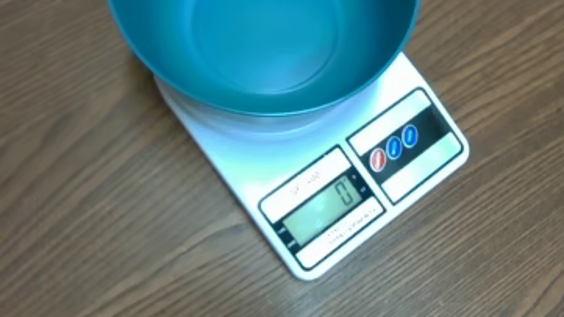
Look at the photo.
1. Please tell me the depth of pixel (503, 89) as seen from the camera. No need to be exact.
Estimated at 373 millimeters.
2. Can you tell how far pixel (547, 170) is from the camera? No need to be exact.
Approximately 358 millimeters.
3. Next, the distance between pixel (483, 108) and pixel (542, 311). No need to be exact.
I'd say 152 millimeters.
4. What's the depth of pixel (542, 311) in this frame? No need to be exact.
Maybe 332 millimeters.
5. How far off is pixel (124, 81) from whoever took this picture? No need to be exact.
364 millimeters from the camera.
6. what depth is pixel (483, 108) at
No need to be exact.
369 millimeters, roughly.
